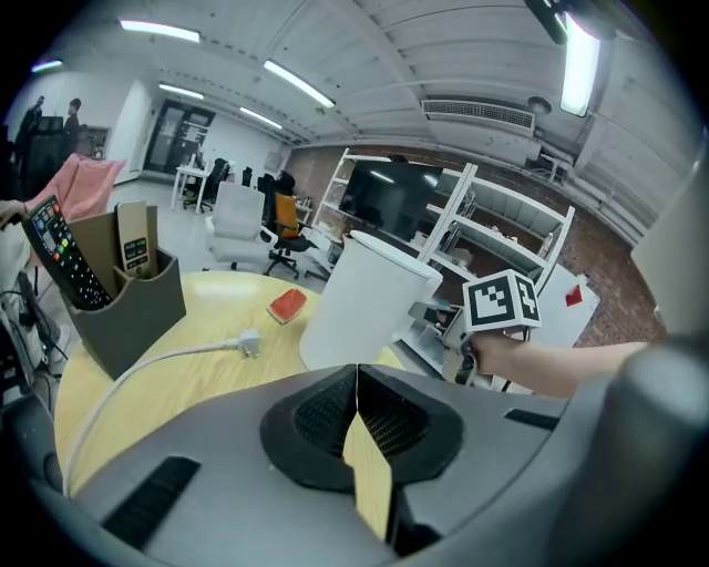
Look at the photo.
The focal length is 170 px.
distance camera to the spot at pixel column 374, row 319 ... 0.21 metres.
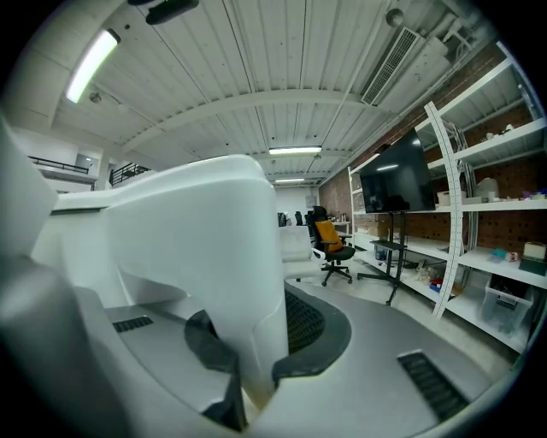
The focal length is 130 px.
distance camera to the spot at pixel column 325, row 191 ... 5.40 metres.
